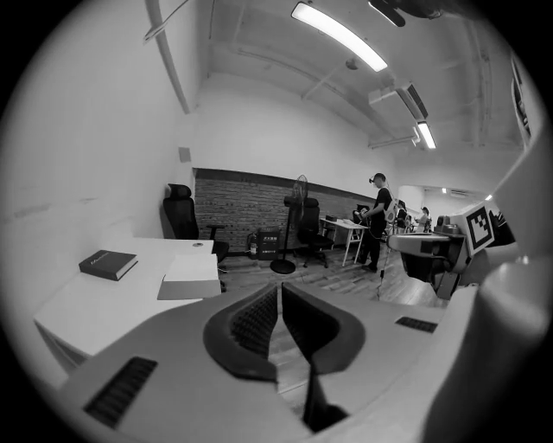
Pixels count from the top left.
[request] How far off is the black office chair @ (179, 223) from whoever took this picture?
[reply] 1.20 metres
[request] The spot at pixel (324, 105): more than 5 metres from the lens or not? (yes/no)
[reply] no
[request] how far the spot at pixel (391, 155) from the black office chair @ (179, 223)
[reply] 5.60 metres
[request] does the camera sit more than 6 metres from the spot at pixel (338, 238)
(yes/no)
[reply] no
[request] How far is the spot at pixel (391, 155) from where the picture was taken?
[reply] 3.18 metres
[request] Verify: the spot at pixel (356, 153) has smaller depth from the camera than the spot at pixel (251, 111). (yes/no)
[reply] no
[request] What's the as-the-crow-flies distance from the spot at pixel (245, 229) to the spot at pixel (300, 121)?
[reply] 2.13 metres
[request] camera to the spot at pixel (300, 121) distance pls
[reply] 1.98 metres
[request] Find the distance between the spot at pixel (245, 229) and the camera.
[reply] 2.15 metres
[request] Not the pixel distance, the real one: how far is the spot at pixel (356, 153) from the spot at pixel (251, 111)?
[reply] 2.43 metres
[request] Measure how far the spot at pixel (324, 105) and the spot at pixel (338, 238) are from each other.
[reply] 2.94 metres
